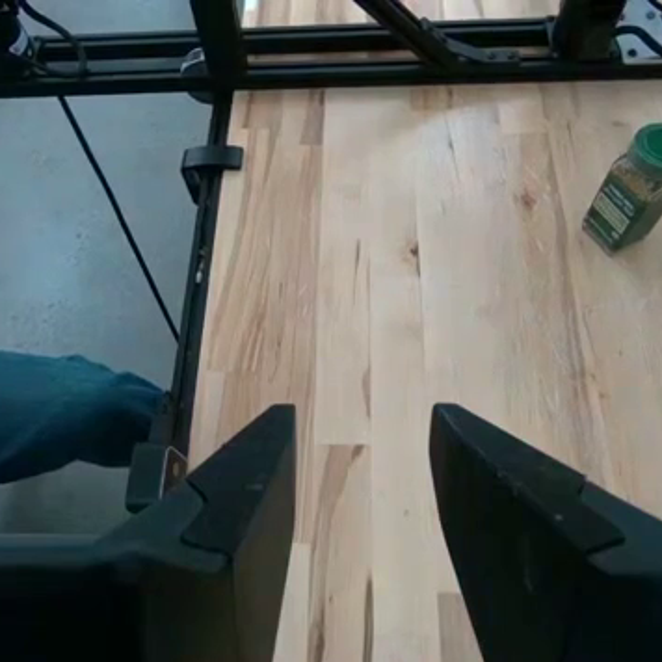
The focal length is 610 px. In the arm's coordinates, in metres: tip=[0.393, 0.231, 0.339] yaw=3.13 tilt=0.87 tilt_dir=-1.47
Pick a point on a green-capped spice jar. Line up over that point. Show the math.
Green-capped spice jar: at (646, 175)
Going straight down, the gripper lands at: (387, 603)
Error right in the image ≈ 0.205 m
Error up in the image ≈ 0.277 m
Image right, in the arm's axes = (cos(yaw), sin(yaw)) = (cos(3.13), sin(3.13)) = (-1.000, 0.012)
Image up, in the arm's axes = (-sin(yaw), cos(yaw)) = (-0.012, -1.000)
Move = error right × image right + error up × image up = 0.205 × (-1.000, 0.012) + 0.277 × (-0.012, -1.000) = (-0.208, -0.275) m
Target = tip + move = (0.393, 0.231) + (-0.208, -0.275) = (0.185, -0.044) m
Distance to move = √((-0.208)² + (-0.275)²) = 0.345 m
Lined up before moving (within 0.02 m)? 0.345 ≥ 0.02, so no
